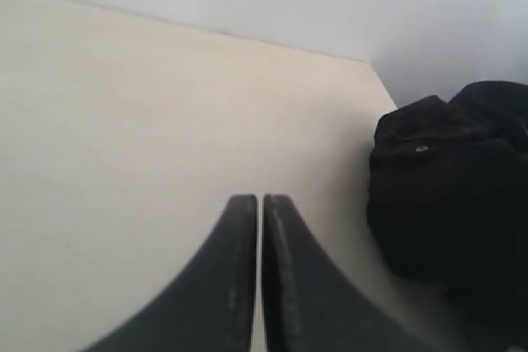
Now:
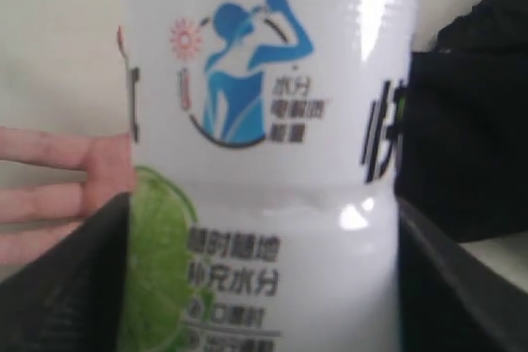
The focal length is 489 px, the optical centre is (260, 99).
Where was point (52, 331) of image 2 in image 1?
on the gripper
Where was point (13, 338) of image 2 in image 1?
on the gripper
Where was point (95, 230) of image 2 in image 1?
on the gripper
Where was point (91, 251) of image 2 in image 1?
on the gripper
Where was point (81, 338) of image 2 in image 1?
on the gripper
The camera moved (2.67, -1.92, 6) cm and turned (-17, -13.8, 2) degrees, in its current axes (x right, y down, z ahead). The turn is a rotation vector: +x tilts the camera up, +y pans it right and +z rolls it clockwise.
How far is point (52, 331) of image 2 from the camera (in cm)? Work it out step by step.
Same point in image 1: it moves with the camera, so can't triangulate
Depth by eye ≈ 6.8 cm
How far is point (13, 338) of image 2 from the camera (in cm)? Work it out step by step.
Same point in image 1: it moves with the camera, so can't triangulate
Depth by eye ≈ 6.1 cm
